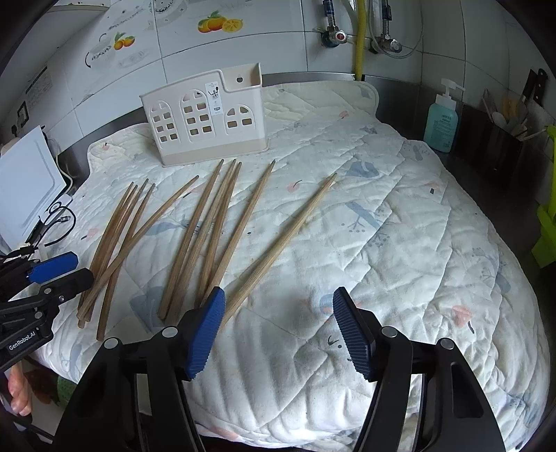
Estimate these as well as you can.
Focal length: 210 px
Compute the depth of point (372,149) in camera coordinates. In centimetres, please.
~29.4 cm

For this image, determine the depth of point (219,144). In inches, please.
~11.8 in

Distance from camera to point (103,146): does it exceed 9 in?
Yes

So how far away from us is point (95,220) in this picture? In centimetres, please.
~24.6 cm

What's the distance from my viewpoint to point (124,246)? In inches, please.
~7.8 in

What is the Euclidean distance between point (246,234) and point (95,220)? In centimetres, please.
~26.4 cm

